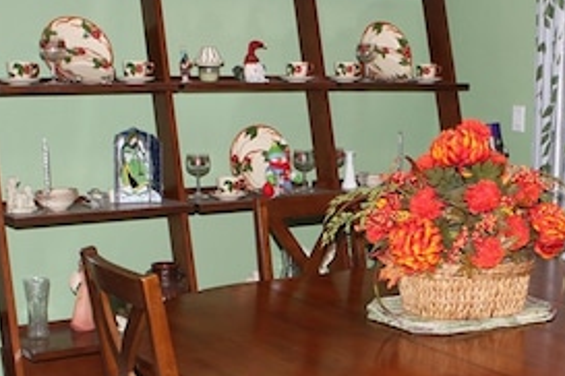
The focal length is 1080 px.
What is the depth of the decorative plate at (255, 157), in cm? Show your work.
Edge pixels: (233, 175), (278, 131)
Actual size ≈ 26.0 cm
Apparent size = √((278 - 233)² + (175 - 131)²) = 63 px
Distance from the camera = focal length × actual size / apparent size = 1080 × 26.0 / 63 = 445.7 cm
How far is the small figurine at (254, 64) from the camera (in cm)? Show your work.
Edge pixels: (253, 39), (254, 83)
Actual size ≈ 17.5 cm
Apparent size = √((254 - 253)² + (83 - 39)²) = 44 px
Distance from the camera = focal length × actual size / apparent size = 1080 × 17.5 / 44 = 429.5 cm
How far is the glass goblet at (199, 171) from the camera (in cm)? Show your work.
Edge pixels: (198, 153), (198, 193)
Actual size ≈ 15.1 cm
Apparent size = 193 - 153 = 40 px
Distance from the camera = focal length × actual size / apparent size = 1080 × 15.1 / 40 = 407.7 cm
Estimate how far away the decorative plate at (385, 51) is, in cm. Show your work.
Edge pixels: (384, 20), (384, 81)
Actual size ≈ 26.4 cm
Apparent size = 81 - 20 = 61 px
Distance from the camera = focal length × actual size / apparent size = 1080 × 26.4 / 61 = 467.4 cm
